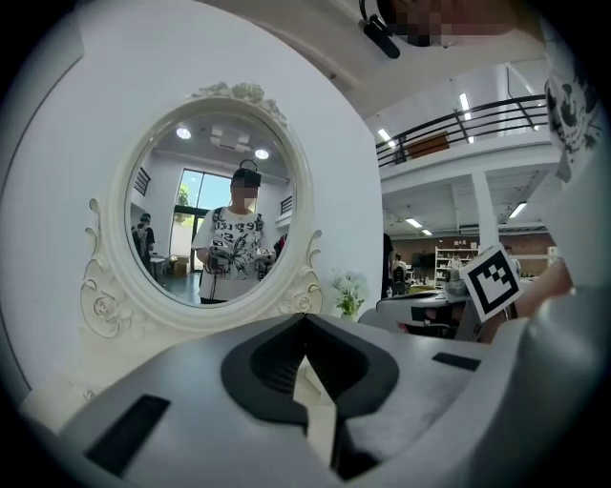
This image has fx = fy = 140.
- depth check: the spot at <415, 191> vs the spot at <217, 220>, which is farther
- The spot at <415, 191> lies farther out.
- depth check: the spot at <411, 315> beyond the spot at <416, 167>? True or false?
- false
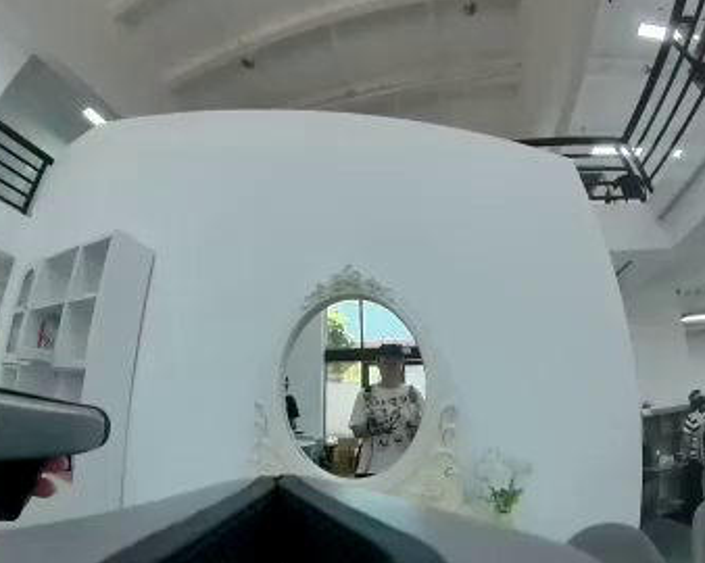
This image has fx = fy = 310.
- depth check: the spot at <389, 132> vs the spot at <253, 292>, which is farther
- The spot at <389, 132> lies farther out.
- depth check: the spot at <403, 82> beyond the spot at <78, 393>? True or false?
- true
